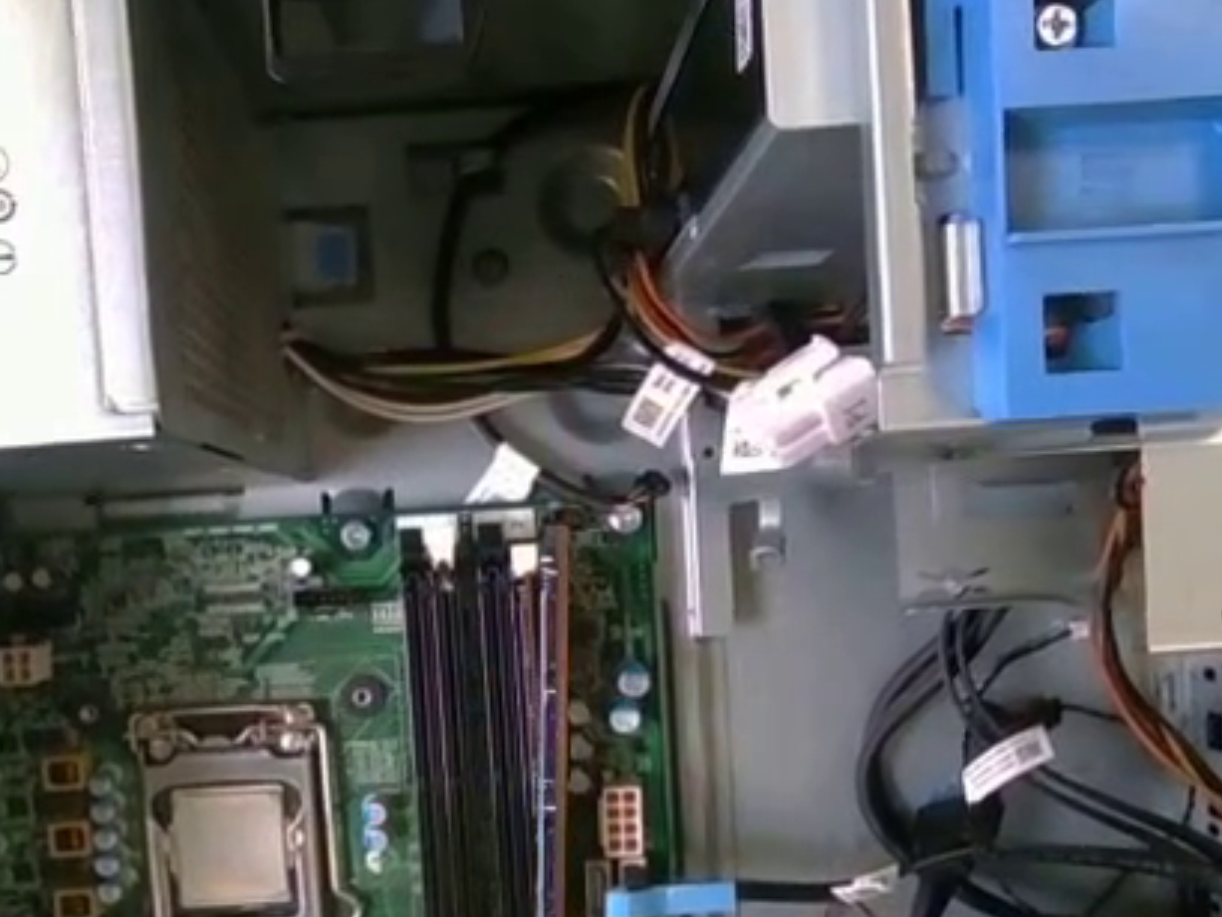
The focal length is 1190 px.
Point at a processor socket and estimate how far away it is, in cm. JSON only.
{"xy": [237, 781], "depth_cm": 31.9}
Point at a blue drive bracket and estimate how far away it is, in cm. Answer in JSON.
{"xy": [1100, 34], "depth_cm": 15.9}
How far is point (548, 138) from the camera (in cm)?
31.9
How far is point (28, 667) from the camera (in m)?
0.318
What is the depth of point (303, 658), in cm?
32.1
